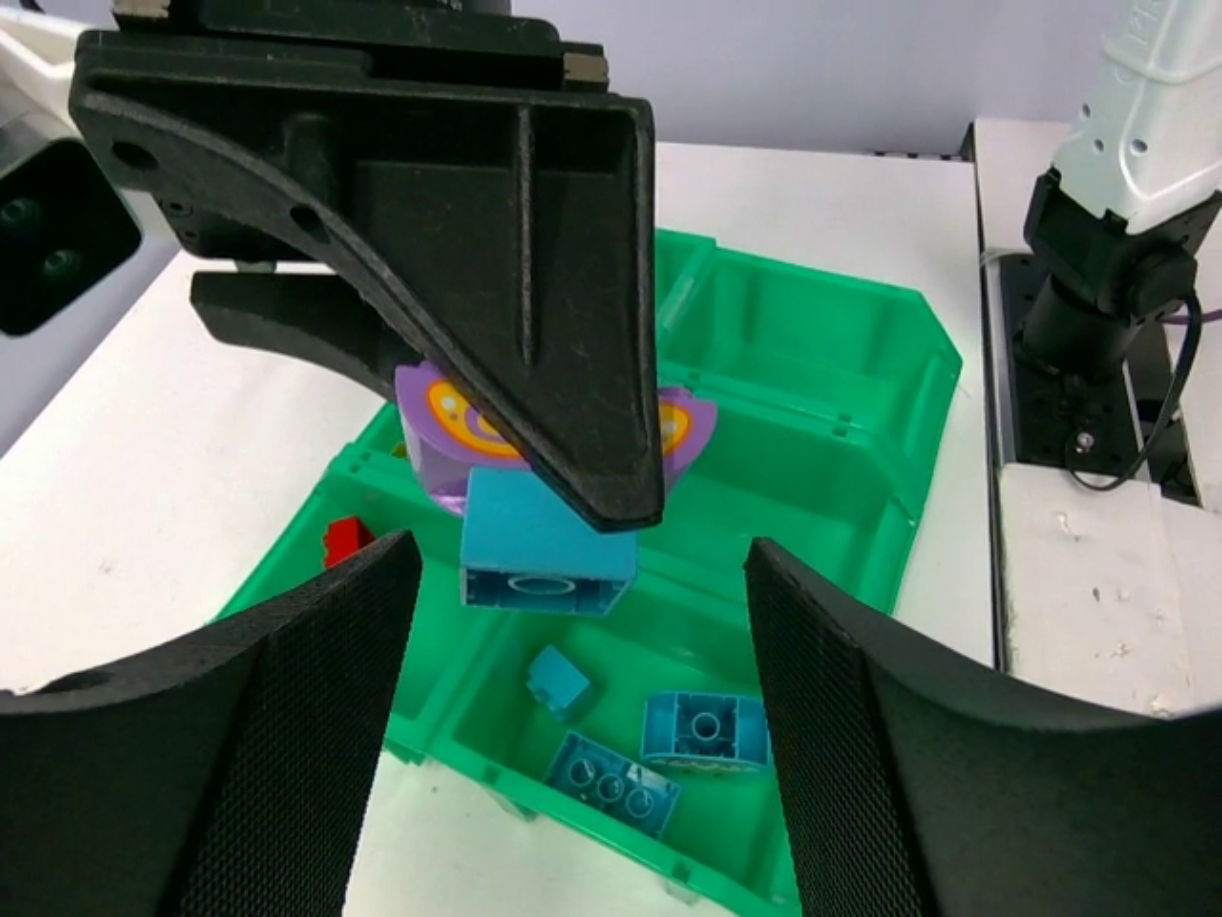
Operator: To place a cup beside the red lego seen at (346, 535) on the side away from the blue lego seen at (531, 554), should it go right or left of the red lego seen at (346, 535) in the image?
Robot: Left.
Operator: Pushing the red lego seen at (346, 535) from its right side in the image, would it travel toward the edge or the middle of the photo?
Robot: The edge.
